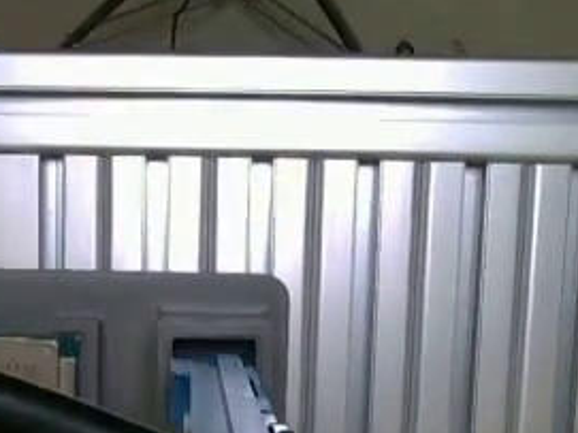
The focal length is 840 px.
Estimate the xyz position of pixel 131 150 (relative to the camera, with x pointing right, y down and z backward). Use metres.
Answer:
(-0.060, -0.025, -0.320)

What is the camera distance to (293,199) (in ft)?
1.07

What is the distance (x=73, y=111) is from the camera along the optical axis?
0.32 m

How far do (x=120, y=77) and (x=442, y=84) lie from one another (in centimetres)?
12.0

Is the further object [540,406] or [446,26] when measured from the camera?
[446,26]

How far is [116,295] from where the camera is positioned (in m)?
0.31

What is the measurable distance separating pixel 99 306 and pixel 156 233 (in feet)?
0.12

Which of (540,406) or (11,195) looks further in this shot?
(540,406)

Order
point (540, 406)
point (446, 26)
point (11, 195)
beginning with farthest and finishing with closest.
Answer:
point (446, 26) > point (540, 406) > point (11, 195)

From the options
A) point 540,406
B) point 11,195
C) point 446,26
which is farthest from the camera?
point 446,26

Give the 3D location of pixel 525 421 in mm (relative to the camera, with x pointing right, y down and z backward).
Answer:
(91, 80, -332)

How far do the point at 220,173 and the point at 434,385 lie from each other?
115 mm

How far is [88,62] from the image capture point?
12.51 inches

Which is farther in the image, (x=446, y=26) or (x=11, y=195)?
(x=446, y=26)

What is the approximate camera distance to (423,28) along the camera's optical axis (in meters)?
1.27

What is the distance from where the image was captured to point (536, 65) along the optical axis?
13.21 inches

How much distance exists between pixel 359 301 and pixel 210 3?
86.8 cm

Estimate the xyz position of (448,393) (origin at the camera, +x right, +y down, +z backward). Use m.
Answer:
(0.061, 0.069, -0.329)

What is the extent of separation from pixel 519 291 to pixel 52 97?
19.3cm

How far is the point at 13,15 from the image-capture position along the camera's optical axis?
1.18 m

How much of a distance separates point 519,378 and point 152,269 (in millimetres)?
148

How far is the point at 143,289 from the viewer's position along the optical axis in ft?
1.02

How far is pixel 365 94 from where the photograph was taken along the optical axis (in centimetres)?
32.9
